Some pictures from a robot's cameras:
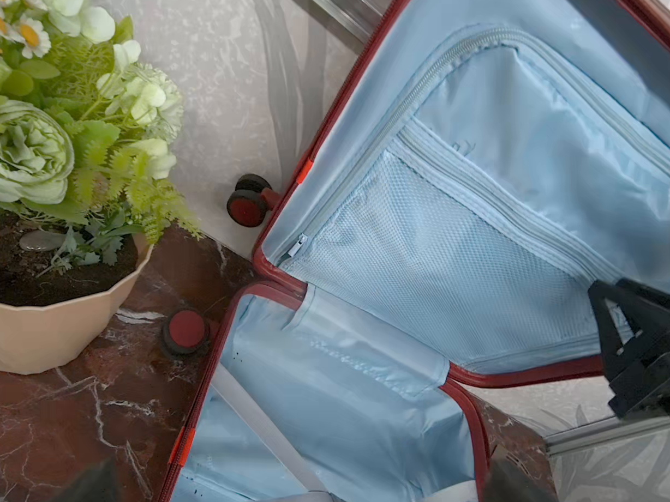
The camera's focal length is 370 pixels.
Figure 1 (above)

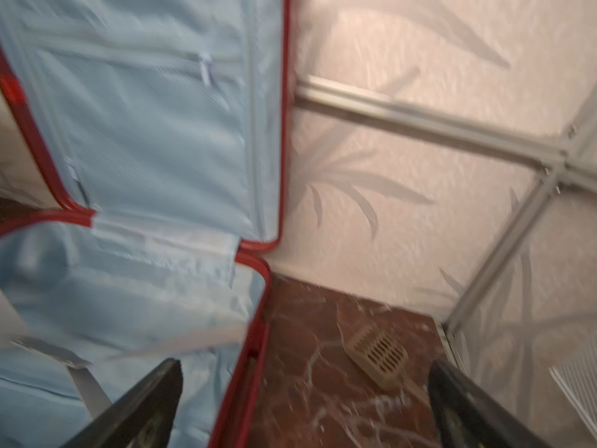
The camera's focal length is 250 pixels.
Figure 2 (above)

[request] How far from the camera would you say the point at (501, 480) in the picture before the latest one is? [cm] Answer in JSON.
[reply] {"answer_cm": 8.8}
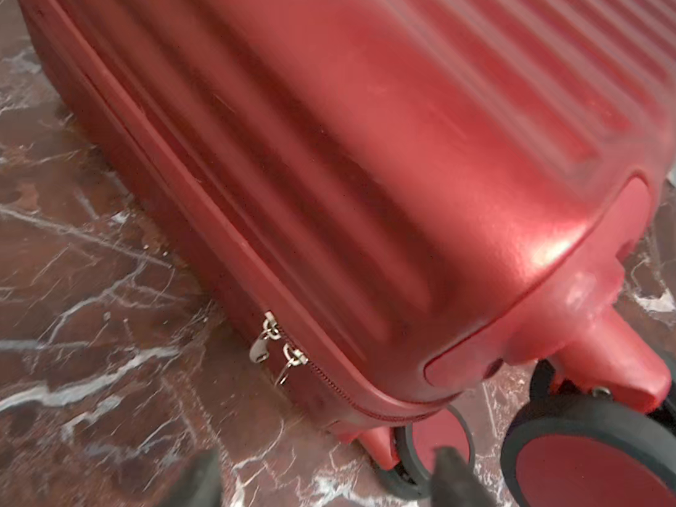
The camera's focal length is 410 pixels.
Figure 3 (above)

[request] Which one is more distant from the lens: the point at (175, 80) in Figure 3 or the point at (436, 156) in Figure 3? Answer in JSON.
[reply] {"answer": "point at (175, 80) in Figure 3"}
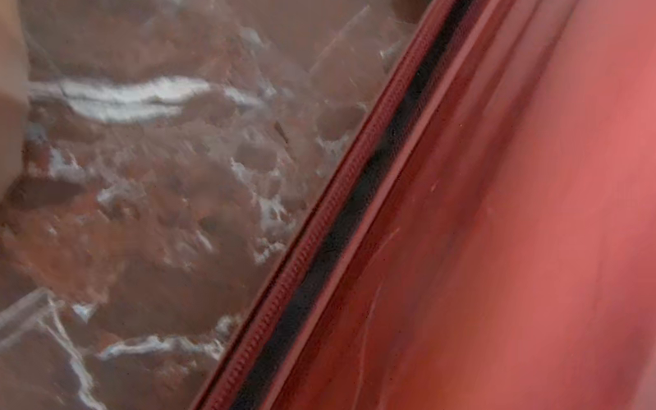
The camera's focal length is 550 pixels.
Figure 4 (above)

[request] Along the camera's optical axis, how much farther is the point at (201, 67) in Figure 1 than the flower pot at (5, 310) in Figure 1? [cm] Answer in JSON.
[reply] {"answer_cm": 23.7}
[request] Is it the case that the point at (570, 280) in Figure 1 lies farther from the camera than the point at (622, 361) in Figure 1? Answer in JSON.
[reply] {"answer": true}
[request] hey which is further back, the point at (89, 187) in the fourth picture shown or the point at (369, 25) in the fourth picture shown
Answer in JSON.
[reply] {"answer": "point at (369, 25) in the fourth picture shown"}
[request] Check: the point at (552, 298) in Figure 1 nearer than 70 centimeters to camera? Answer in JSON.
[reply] {"answer": true}
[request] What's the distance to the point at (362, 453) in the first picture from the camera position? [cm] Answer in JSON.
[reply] {"answer_cm": 52.8}
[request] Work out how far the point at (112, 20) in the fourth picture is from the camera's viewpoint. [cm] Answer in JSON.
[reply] {"answer_cm": 30.4}
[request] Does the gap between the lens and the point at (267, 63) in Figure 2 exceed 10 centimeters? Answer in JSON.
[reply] {"answer": true}
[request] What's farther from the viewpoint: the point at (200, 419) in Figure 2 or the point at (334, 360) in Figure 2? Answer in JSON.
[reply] {"answer": "point at (334, 360) in Figure 2"}
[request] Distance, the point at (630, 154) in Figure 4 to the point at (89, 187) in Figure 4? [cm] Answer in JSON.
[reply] {"answer_cm": 24.9}
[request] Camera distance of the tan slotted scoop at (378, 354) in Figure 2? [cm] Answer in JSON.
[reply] {"answer_cm": 44.4}
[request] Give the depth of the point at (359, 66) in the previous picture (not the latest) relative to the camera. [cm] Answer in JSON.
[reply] {"answer_cm": 12.4}
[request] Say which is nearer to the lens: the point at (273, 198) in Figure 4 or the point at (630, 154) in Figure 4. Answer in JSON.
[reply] {"answer": "point at (630, 154) in Figure 4"}
